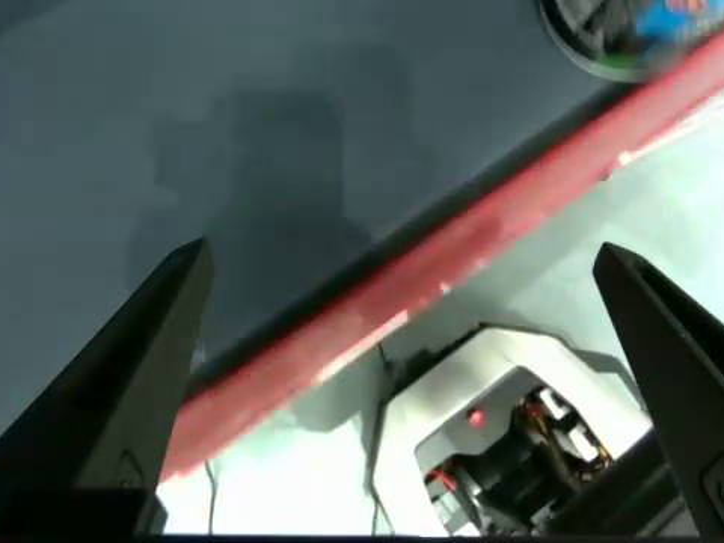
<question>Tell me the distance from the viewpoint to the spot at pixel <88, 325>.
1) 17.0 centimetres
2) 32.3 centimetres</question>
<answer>1</answer>
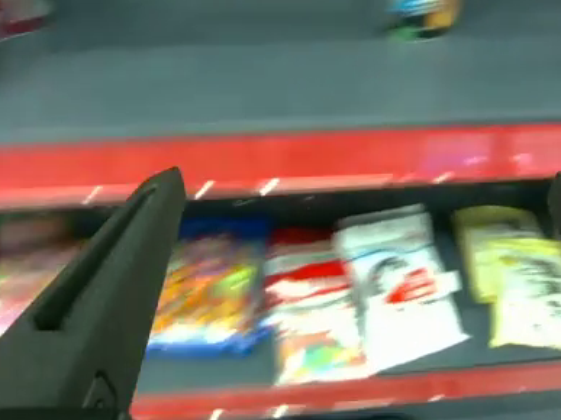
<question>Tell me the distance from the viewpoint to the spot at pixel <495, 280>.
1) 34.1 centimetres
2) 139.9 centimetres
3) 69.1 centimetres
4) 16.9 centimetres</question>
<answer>3</answer>
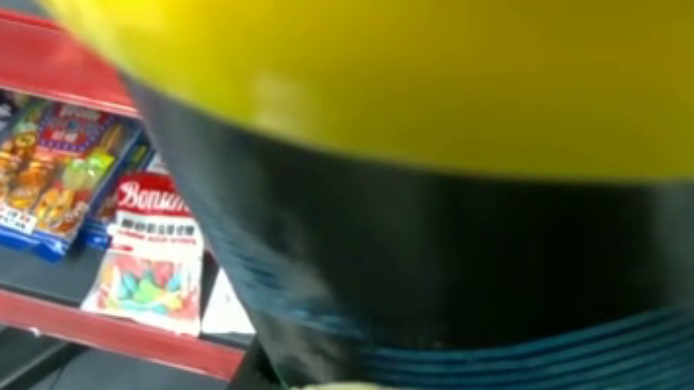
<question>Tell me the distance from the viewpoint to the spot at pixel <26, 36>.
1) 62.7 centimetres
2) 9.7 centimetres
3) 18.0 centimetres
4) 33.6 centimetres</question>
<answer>4</answer>
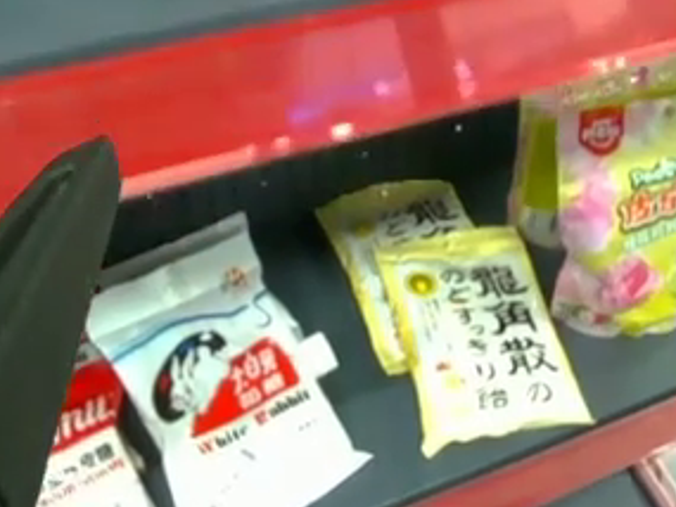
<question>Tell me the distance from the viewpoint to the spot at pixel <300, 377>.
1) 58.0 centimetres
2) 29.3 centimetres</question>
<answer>1</answer>
